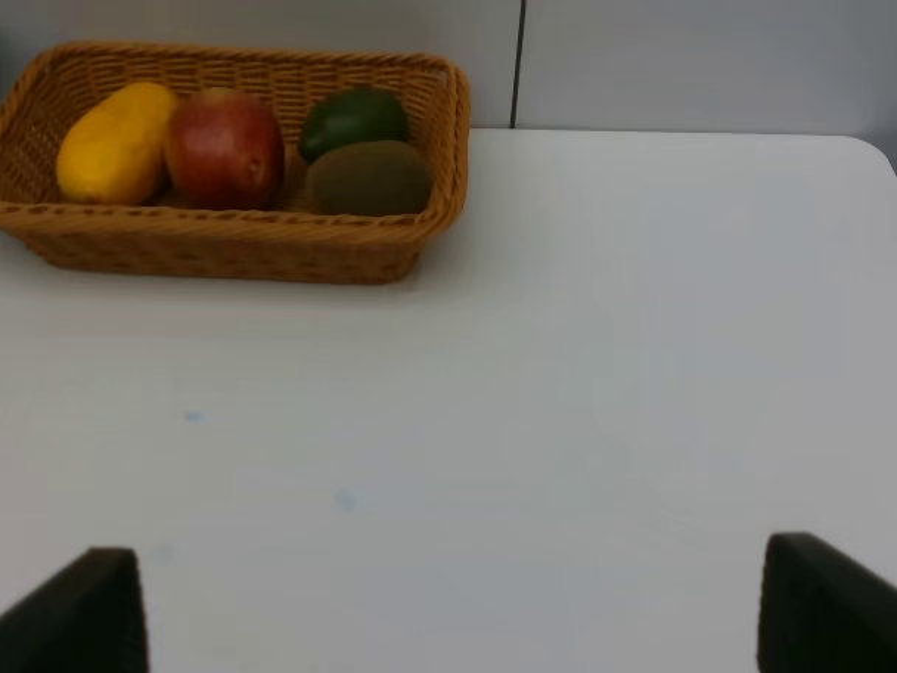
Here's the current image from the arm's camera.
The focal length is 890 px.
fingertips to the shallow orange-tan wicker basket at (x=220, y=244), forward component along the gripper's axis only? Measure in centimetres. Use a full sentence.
Moving straight along its axis, the tool tip reaches the level of the shallow orange-tan wicker basket at (x=220, y=244) after 40.2 cm.
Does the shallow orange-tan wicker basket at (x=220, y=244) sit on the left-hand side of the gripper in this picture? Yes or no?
yes
